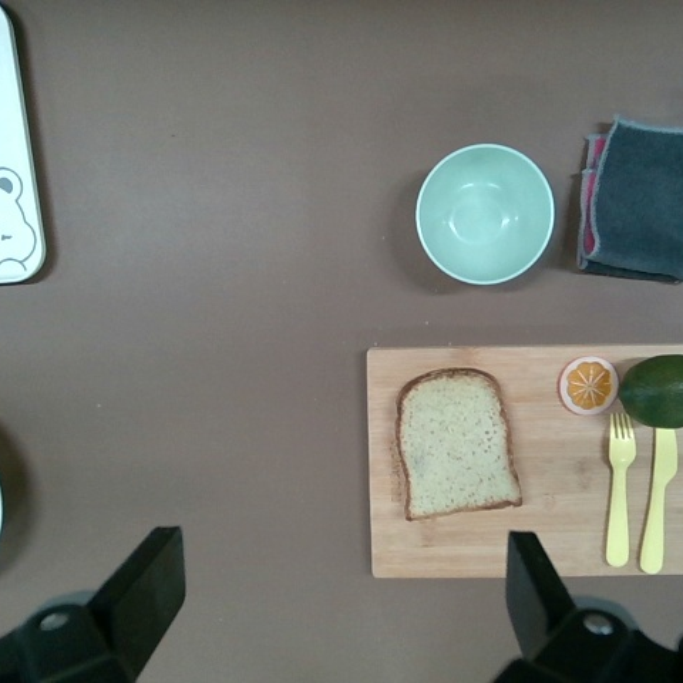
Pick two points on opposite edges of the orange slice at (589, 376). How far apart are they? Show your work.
True size ~ 5.7 cm
Edge pixels: (589, 356), (589, 414)
Apparent size = 414 - 356 = 58 px
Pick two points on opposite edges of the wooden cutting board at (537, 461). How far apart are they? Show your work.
True size ~ 19.5 cm
Edge pixels: (536, 347), (539, 538)
Apparent size = sqrt((539 - 536)**2 + (538 - 347)**2) = 191 px
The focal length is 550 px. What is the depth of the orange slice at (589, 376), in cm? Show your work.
Depth = focal length * true size / apparent size = 550 * 5.7 / 58 = 54.1 cm
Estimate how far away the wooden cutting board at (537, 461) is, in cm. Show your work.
Depth = focal length * true size / apparent size = 550 * 19.5 / 191 = 56.2 cm
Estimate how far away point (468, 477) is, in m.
0.541
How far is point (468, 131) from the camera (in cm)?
52.0
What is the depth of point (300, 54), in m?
0.516
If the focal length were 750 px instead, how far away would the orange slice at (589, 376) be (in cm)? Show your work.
Depth = focal length * true size / apparent size = 750 * 5.7 / 58 = 73.7 cm
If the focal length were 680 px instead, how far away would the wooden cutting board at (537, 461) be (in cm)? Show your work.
Depth = focal length * true size / apparent size = 680 * 19.5 / 191 = 69.4 cm
